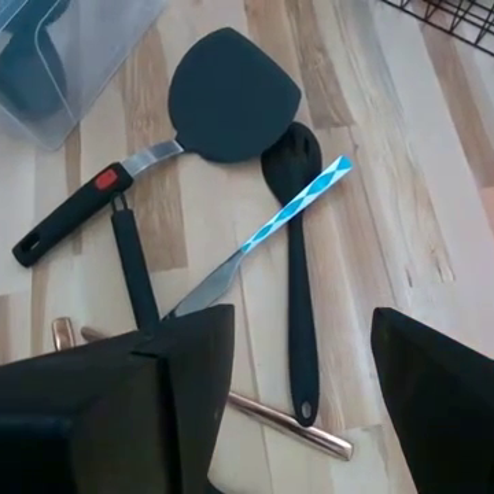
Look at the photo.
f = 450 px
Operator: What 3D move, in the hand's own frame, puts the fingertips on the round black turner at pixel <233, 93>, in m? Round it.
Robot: left: 0.04m / up: 0.05m / forward: 0.33m
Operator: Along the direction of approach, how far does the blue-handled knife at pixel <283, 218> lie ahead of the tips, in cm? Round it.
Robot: 26cm
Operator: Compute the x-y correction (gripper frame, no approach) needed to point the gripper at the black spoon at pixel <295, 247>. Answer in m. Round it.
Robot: right: 0.02m / down: 0.08m
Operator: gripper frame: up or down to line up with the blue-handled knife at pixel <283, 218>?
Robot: down
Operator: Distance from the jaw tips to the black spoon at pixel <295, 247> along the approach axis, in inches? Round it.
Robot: 10in
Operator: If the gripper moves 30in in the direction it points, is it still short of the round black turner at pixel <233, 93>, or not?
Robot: no
